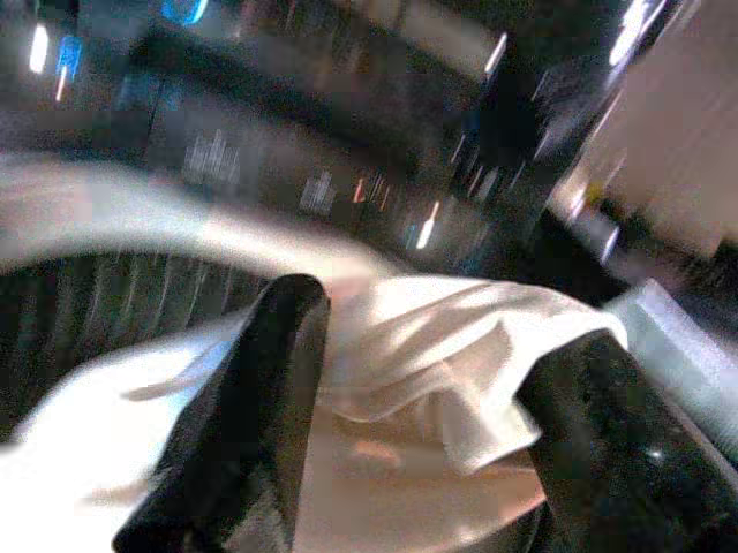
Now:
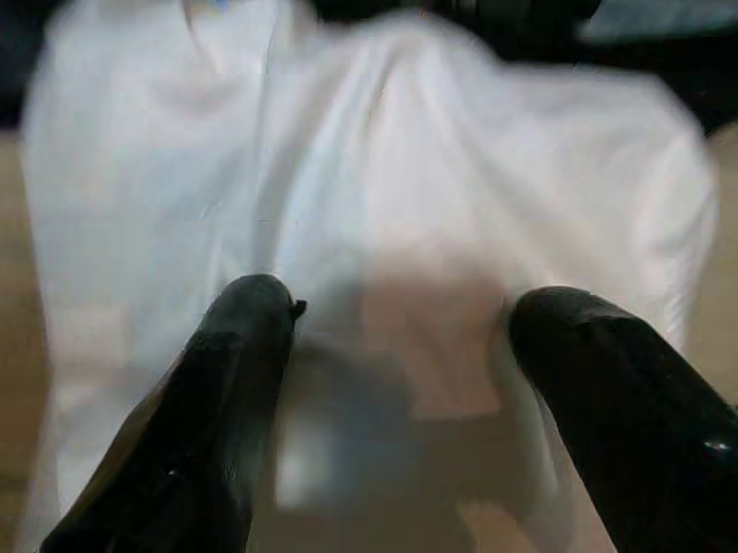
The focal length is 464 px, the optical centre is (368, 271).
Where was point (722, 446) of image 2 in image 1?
on the gripper
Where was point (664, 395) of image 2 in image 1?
on the gripper
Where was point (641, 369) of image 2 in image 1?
on the gripper
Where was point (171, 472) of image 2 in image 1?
on the gripper
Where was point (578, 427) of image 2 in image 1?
on the gripper
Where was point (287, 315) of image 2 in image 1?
on the gripper
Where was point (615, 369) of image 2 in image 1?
on the gripper
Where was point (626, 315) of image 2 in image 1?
on the gripper
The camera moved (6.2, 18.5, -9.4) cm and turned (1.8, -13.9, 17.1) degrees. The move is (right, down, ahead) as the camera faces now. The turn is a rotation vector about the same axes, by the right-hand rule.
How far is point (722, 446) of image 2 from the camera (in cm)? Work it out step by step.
In image 1: it moves with the camera, so can't triangulate
Depth by eye: about 5.4 cm
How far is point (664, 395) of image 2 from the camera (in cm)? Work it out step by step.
In image 1: it moves with the camera, so can't triangulate
Depth by eye: about 6.1 cm
